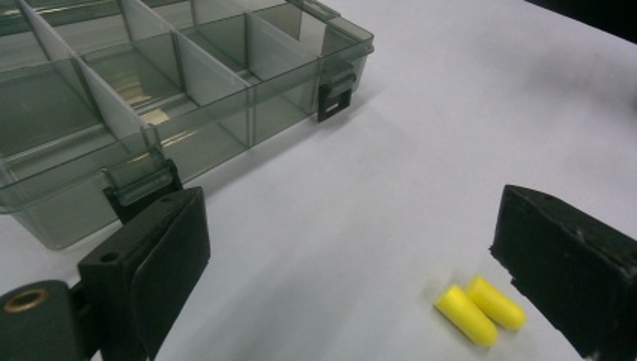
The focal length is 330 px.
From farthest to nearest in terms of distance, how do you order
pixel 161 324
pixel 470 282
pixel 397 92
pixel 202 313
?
pixel 397 92
pixel 470 282
pixel 202 313
pixel 161 324

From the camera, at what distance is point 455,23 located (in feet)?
1.135

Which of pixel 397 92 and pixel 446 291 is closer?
pixel 446 291

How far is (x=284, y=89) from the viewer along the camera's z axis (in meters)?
0.165

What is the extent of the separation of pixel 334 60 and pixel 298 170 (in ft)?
0.211

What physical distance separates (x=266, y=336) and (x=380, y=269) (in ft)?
0.186

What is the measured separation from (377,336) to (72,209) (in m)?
0.124

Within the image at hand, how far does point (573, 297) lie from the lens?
0.066 meters

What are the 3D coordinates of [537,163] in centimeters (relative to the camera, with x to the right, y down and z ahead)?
(14.5, -1.2, 21.5)

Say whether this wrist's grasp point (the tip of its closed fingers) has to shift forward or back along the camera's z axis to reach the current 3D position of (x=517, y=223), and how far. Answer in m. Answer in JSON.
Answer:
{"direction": "back", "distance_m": 0.032}

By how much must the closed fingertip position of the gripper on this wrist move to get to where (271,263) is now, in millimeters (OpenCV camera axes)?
(-30, 28, 27)

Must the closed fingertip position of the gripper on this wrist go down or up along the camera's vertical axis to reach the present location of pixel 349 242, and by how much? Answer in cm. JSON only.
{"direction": "down", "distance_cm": 2.2}

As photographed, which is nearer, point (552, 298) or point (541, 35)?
point (552, 298)

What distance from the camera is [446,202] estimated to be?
180 mm

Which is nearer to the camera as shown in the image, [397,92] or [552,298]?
[552,298]

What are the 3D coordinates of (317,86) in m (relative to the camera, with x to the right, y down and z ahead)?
(-0.001, -0.053, 0.183)

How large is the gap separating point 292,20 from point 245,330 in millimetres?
199

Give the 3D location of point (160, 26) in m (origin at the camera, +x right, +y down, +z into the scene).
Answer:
(-0.089, -0.086, 0.181)

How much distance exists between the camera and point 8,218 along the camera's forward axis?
0.136 metres

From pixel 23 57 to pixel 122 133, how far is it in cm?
9.3

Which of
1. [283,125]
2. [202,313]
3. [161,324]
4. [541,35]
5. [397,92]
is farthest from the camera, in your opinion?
[541,35]

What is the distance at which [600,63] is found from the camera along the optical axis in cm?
33.3

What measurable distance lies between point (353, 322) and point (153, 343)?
0.281 feet

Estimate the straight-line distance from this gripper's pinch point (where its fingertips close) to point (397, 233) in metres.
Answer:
0.059

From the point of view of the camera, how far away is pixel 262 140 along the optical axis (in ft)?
0.599

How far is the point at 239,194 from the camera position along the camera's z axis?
0.530 feet

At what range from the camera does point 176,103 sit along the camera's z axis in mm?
194
